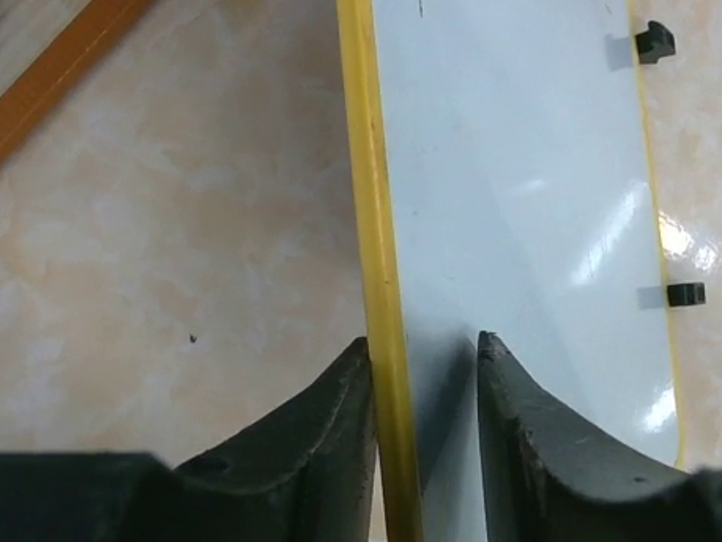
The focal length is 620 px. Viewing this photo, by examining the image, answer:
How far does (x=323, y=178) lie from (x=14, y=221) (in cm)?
16.9

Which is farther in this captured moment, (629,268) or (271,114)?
(271,114)

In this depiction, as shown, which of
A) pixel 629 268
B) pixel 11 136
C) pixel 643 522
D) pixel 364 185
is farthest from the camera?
pixel 11 136

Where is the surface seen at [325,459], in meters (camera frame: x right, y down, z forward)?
(-0.004, 0.024, 0.079)

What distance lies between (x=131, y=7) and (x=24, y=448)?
0.801 feet

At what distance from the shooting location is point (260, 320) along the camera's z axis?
13.89 inches

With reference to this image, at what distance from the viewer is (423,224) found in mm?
137

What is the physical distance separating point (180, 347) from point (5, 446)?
0.340 feet

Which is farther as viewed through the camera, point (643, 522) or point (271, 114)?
point (271, 114)

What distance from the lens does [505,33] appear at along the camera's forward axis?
0.19m

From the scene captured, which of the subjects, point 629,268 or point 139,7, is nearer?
point 629,268

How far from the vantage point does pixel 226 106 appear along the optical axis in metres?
0.36

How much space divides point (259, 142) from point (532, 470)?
1.029ft

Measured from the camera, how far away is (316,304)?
1.162 feet

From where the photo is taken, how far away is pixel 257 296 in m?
0.35

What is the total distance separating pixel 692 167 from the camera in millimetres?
365

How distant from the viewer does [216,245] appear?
355 mm

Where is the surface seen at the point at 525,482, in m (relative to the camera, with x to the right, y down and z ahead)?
(0.017, 0.022, 0.063)

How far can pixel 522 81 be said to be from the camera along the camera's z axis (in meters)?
0.20

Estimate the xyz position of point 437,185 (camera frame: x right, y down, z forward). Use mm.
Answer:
(18, -20, 145)

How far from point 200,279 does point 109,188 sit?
2.82 inches

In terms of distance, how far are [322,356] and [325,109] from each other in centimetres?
14.3

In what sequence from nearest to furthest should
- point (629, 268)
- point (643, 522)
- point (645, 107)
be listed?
point (643, 522)
point (629, 268)
point (645, 107)
